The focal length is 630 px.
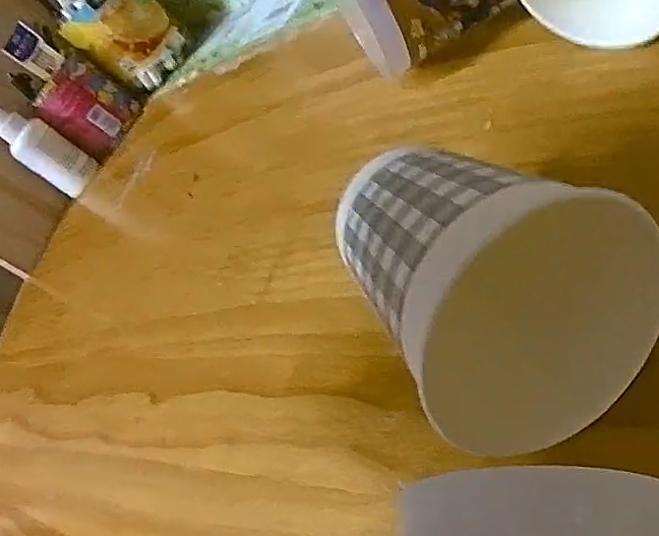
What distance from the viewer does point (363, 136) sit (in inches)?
12.10

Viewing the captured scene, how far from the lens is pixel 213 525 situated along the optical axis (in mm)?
230

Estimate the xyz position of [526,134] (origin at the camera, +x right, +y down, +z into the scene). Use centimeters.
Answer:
(7.4, -5.5, 23.8)

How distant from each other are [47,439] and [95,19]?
15.05 inches

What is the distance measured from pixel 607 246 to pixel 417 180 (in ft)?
0.17

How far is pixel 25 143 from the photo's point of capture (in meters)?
0.55

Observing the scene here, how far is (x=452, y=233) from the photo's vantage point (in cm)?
13.3

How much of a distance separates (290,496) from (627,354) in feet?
0.41

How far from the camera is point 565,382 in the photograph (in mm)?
148

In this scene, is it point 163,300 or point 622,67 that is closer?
point 622,67

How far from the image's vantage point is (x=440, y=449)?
182 millimetres

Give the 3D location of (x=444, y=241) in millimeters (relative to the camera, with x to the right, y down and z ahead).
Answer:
(24, -6, 133)

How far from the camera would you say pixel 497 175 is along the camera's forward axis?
0.15 m

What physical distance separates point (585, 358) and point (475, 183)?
5.2 cm

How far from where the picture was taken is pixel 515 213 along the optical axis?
122mm

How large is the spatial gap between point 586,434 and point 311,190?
190 mm

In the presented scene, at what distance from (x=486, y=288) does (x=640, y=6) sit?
0.17 meters

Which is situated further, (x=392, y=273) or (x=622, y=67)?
(x=622, y=67)

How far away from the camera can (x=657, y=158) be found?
0.19m

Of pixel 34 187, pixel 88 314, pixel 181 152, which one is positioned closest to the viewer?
pixel 88 314

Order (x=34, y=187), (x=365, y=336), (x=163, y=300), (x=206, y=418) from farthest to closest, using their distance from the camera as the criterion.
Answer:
(x=34, y=187) > (x=163, y=300) > (x=206, y=418) > (x=365, y=336)

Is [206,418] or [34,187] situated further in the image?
[34,187]

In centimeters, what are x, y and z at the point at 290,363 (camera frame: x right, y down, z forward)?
(-1.6, 3.7, 24.7)
